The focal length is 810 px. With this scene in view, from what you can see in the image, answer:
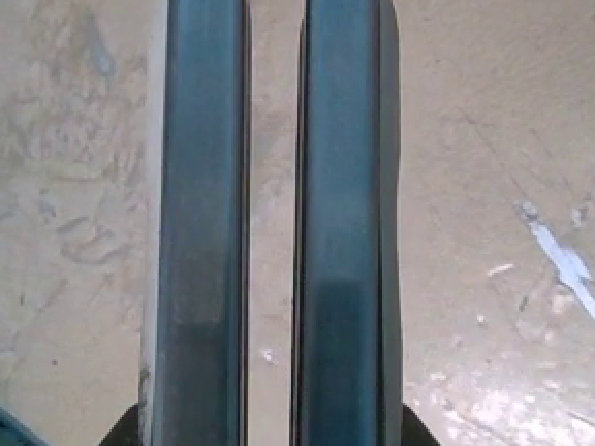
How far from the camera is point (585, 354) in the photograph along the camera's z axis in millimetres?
211

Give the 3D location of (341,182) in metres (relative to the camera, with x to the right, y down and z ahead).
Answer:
(0.004, -0.004, 0.075)

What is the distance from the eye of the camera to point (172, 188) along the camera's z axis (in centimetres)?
7.2

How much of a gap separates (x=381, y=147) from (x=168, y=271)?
23 millimetres

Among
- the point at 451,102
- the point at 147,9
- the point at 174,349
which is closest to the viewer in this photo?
the point at 174,349

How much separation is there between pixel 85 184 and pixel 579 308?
0.700 feet

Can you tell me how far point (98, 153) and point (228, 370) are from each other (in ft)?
0.92

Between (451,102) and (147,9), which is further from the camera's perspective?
(147,9)

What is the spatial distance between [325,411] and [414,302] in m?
0.17

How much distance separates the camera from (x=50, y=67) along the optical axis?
1.171ft

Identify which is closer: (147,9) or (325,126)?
(325,126)

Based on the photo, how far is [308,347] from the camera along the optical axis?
74 mm

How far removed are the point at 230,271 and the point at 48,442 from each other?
33.5 centimetres

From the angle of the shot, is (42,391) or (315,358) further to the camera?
(42,391)

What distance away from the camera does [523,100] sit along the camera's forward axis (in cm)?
21.7

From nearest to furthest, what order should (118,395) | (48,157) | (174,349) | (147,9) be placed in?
(174,349) → (147,9) → (118,395) → (48,157)

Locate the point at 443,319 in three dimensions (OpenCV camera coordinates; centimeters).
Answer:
(4.1, 2.7, 23.7)

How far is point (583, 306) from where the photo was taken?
0.21m

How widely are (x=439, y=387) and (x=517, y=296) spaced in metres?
0.04

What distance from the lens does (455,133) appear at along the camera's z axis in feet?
0.76

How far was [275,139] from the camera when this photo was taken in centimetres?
27.3

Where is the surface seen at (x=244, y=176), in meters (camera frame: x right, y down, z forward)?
(-0.005, -0.004, 0.074)

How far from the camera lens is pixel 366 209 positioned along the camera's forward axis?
0.07 meters
